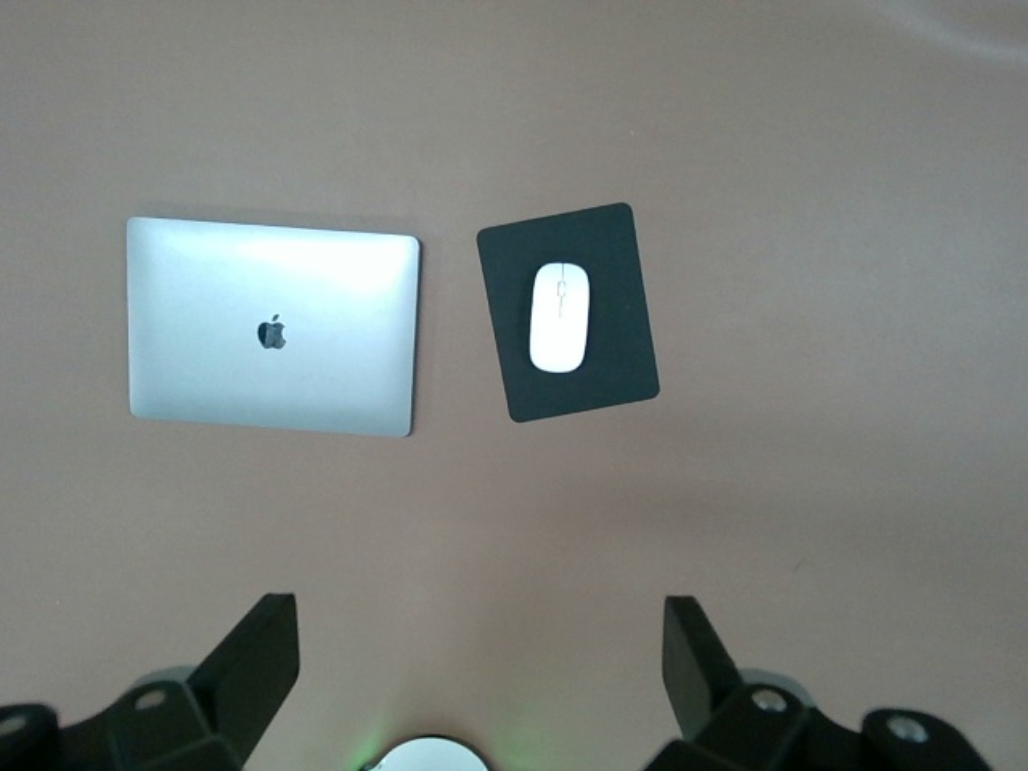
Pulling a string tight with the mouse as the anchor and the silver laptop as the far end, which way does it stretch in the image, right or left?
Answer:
Left.
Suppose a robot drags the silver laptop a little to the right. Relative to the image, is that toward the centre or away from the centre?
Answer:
Toward the centre.
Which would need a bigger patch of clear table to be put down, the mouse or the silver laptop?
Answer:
The silver laptop.
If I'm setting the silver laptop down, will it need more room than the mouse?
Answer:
Yes.
